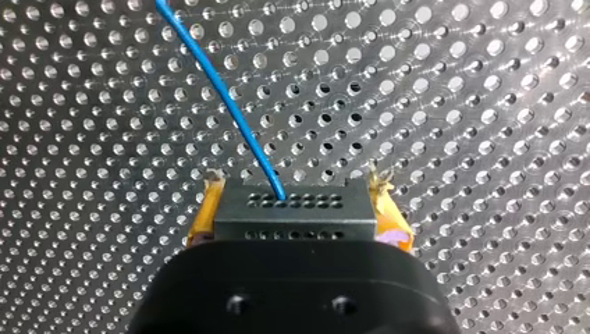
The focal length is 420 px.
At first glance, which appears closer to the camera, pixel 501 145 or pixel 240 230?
pixel 240 230

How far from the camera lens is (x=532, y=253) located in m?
0.284

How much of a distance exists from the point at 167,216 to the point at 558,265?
0.923 ft

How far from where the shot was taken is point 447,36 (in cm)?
24.0

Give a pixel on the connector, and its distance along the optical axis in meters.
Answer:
(292,209), 0.111 meters

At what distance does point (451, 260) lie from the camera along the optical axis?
11.71 inches

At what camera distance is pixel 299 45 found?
0.841 ft

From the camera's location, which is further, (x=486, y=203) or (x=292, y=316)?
(x=486, y=203)

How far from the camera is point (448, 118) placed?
25.9 centimetres

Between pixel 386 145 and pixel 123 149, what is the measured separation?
19.1cm

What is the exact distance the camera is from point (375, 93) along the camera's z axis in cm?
26.0

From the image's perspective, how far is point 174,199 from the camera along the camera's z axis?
0.319m

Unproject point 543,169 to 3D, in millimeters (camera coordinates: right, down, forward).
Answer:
(153, -6, 261)

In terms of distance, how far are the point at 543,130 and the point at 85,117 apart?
305 mm

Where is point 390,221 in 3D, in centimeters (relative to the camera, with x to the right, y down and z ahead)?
(2.7, 1.2, 11.9)

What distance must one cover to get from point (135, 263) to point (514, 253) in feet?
0.950

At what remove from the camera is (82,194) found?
332 millimetres

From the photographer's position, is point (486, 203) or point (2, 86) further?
point (2, 86)
